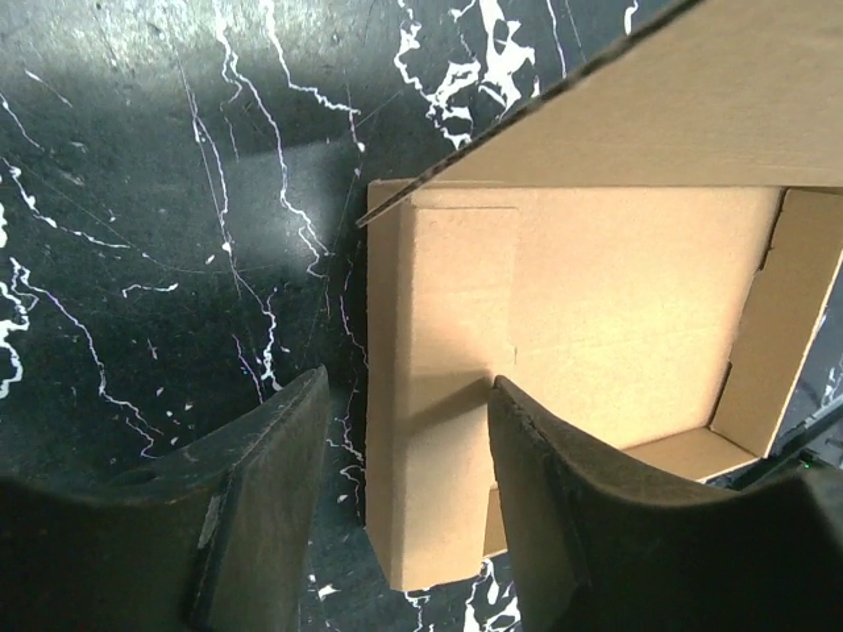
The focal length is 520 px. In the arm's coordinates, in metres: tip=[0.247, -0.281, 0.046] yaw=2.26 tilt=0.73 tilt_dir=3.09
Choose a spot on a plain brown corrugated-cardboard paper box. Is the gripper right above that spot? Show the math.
Plain brown corrugated-cardboard paper box: pixel (627, 250)
Where the gripper would land: (405, 385)
Offset right in the picture ≈ 0.100 m
Offset up in the picture ≈ 0.026 m
Picture right, in the arm's axes = (cos(yaw), sin(yaw)) = (cos(2.26), sin(2.26)) = (-0.636, 0.772)
Picture up, in the arm's axes = (-sin(yaw), cos(yaw)) = (-0.772, -0.636)
Move = offset right × picture right + offset up × picture up = 0.100 × (-0.636, 0.772) + 0.026 × (-0.772, -0.636) = (-0.084, 0.061) m
New position = tip + move = (0.247, -0.281) + (-0.084, 0.061) = (0.163, -0.220) m
Distance to move = √((-0.084)² + 0.061²) = 0.104 m
Lined up (within 0.02 m)? 0.104 ≥ 0.02, so no
